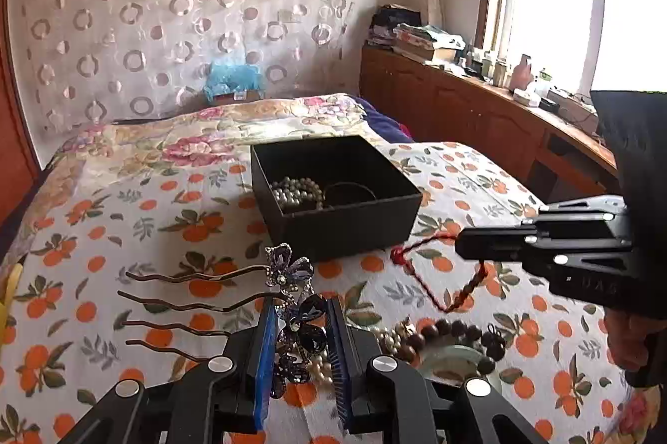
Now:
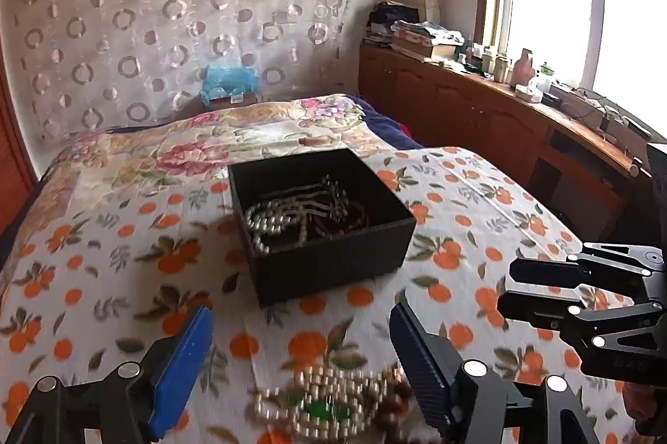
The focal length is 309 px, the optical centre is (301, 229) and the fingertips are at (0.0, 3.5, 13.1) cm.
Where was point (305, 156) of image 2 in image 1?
[320, 140]
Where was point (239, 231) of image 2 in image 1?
[259, 205]
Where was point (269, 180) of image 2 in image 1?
[287, 161]
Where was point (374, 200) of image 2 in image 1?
[380, 184]
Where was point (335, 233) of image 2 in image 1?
[347, 209]
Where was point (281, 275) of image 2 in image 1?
[306, 237]
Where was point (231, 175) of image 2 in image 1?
[253, 154]
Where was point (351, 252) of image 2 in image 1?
[363, 222]
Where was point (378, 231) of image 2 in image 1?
[389, 202]
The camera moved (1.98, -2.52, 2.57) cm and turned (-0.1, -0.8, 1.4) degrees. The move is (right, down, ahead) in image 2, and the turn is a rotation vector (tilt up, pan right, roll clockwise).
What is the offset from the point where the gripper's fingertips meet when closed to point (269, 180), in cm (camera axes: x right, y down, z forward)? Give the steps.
In image 1: (287, 161)
Lens distortion: small
Without the rotation = (287, 161) rotated by (0.1, 0.8, -1.4) degrees = (290, 161)
Parallax in x = 290 - 269 = 21 px
Pixels from centre = 290 - 301 = -11 px
Depth = (focal length * move right - pixels from centre * move ahead) / parallax = (309 * 1.98 - (-11) * 2.57) / 21 = (611.82 - (-28.27)) / 21 = 640.09 / 21 = 30.5 cm
Right of the camera = (x - centre x) * depth / focal length = (269 - 301) * 30.5 / 309 = -3.2 cm
Down from the camera = (y - centre y) * depth / focal length = (180 - 229) * 30.5 / 309 = -4.8 cm
From the fingertips = (right, down, depth) - fingertips = (-3.2, -4.8, 30.5) - (0.0, 3.5, 13.1) = (-3.2, -8.3, 17.4) cm
Is that point where the fingertips would close? no
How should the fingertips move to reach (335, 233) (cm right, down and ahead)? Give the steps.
In image 1: (347, 209)
Lens distortion: small
Without the rotation = (347, 209) rotated by (0.1, 0.8, -1.4) degrees = (351, 207)
Parallax in y = 207 - 233 = -26 px
Pixels from centre = 207 - 229 = -22 px
Depth = (focal length * move down - pixels from centre * move ahead) / parallax = (309 * (-2.52) - (-22) * 2.57) / (-26) = (-778.68 - (-56.54)) / (-26) = -722.14 / (-26) = 27.8 cm
Right of the camera = (x - centre x) * depth / focal length = (335 - 301) * 27.8 / 309 = 3.1 cm
Down from the camera = (y - centre y) * depth / focal length = (233 - 229) * 27.8 / 309 = 0.4 cm
From the fingertips = (right, down, depth) - fingertips = (3.1, 0.4, 27.8) - (0.0, 3.5, 13.1) = (3.1, -3.1, 14.7) cm
Is that point where the fingertips would close? no
